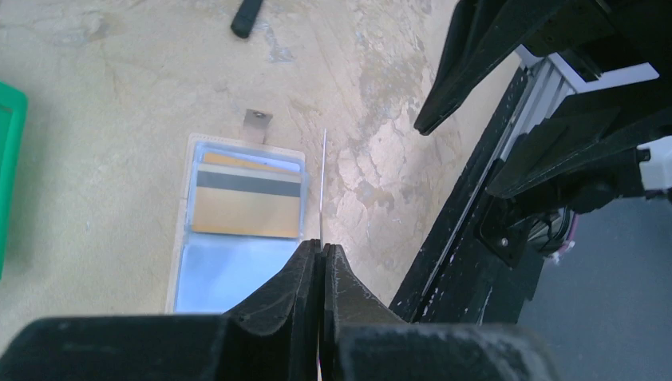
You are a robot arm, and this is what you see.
* **distance camera to the spot at pixel (196, 144):** 28.5 cm
* **lens-to-spot at pixel (607, 226) distance:** 53.3 cm
* **depth reading for the spot at pixel (17, 24):** 26.2 cm
* **point-to-point distance the spot at pixel (138, 204)–the spot at pixel (365, 152):** 21.9 cm
* **farther target (the spot at pixel (138, 204), the spot at pixel (288, 33)):** the spot at pixel (288, 33)
* **more remote of the spot at pixel (254, 162) and the spot at pixel (365, 152):** the spot at pixel (365, 152)
